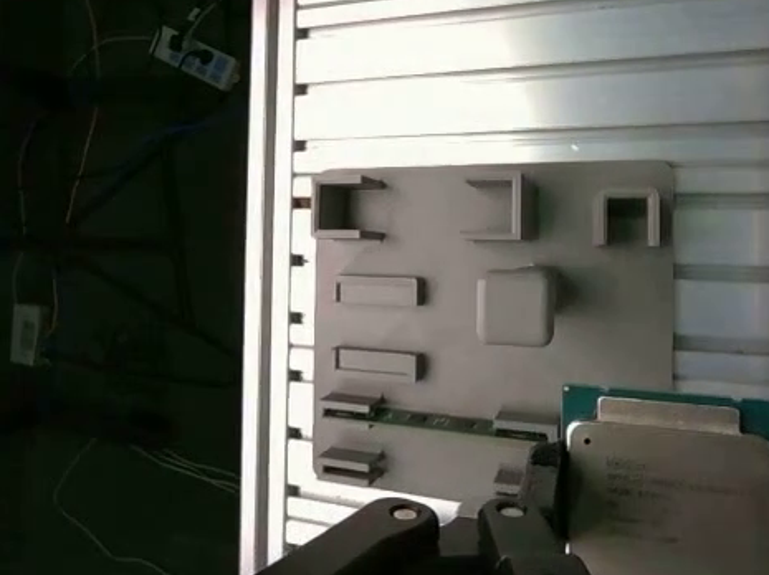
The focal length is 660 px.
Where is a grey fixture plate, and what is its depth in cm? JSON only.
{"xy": [488, 298], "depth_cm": 24.5}
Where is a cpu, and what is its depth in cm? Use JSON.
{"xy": [672, 498], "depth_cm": 14.2}
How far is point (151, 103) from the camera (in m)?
1.386
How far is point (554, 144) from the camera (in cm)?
35.7
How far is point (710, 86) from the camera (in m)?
0.332
